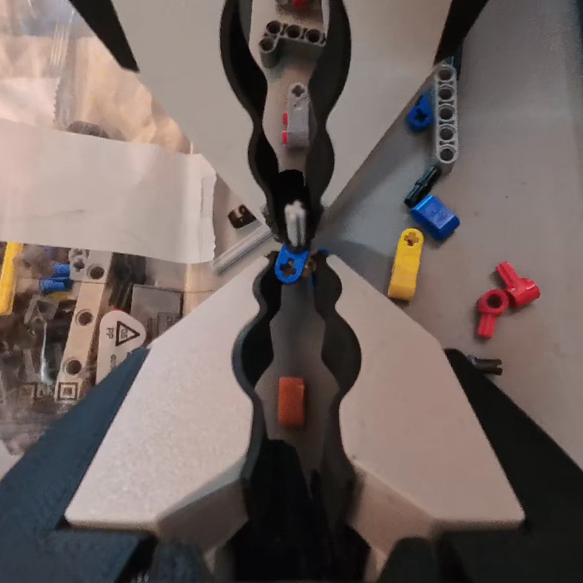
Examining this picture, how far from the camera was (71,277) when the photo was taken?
15.7 centimetres

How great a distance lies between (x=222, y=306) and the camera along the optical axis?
0.108 m

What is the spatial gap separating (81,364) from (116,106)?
100 mm

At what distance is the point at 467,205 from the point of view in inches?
6.23

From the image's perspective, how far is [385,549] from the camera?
7.1 cm

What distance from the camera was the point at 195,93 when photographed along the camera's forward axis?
0.097m

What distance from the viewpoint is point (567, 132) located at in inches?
6.36

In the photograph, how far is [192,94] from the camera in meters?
0.097

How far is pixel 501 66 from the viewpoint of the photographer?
171mm

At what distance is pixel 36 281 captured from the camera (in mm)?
155

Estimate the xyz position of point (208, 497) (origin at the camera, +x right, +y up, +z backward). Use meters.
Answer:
(-0.012, -0.031, -0.065)

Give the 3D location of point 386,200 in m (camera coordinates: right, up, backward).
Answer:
(0.034, 0.032, -0.162)

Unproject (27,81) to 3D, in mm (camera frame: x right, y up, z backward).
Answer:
(-105, 82, -184)
